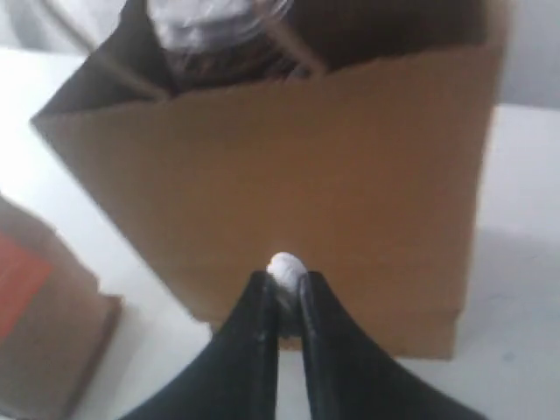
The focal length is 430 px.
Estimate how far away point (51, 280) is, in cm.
36.2
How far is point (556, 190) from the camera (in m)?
0.440
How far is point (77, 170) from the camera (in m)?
0.232
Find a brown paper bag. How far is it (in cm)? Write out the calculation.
Pixel: (289, 175)
Opposite edges: (35, 115), (478, 182)
Apparent size = √((478 - 35)² + (182 - 115)²) = 448 px
Physical size ≈ 21.5 cm
Distance = focal length × physical size / apparent size = 430 × 21.5 / 448 = 20.6 cm
